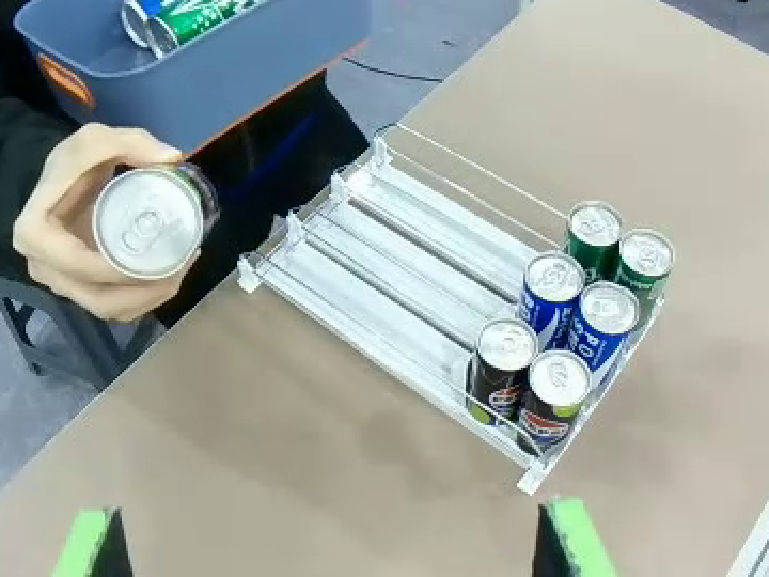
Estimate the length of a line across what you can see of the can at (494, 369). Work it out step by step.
Actual span ≈ 4.5 cm
Edges: (473, 361), (523, 380)
Span in pixels = √((523 − 473)² + (380 − 361)²) = 53 px
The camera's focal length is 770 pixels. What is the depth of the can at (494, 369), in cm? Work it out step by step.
Depth = focal length × actual span / span in pixels = 770 × 4.5 / 53 = 65.4 cm
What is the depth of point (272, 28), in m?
0.566
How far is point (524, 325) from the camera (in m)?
0.630
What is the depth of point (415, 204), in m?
0.864
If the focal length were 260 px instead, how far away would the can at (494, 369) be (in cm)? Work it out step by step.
Depth = focal length × actual span / span in pixels = 260 × 4.5 / 53 = 22.1 cm
